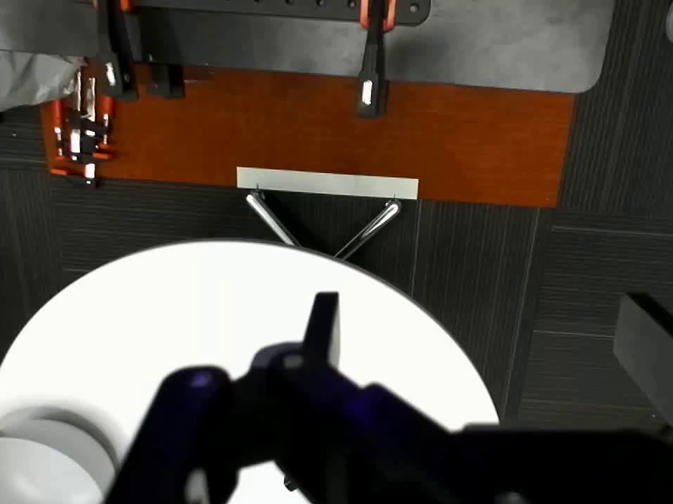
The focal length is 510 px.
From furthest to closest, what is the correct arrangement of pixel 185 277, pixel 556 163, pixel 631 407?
pixel 631 407, pixel 556 163, pixel 185 277

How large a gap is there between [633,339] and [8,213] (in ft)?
5.169

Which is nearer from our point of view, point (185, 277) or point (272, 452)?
point (272, 452)

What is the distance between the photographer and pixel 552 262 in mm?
1354

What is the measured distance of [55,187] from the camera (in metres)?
1.374

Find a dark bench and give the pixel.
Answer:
(488,42)

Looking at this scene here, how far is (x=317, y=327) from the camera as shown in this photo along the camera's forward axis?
13.4 centimetres

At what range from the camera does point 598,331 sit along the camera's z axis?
1411mm

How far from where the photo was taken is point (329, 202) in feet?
4.357

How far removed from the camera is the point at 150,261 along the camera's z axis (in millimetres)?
534

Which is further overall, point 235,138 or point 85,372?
point 235,138

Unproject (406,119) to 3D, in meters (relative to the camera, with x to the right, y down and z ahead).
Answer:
(0.166, -0.311, 1.194)

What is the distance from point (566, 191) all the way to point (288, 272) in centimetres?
101.1

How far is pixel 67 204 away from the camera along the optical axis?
1388mm

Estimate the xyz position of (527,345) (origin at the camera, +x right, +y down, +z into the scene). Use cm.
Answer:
(55.1, 27.0, 144.1)

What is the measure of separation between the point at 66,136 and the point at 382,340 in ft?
3.411

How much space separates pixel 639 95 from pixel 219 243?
1.150 meters

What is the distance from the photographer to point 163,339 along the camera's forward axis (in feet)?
1.854
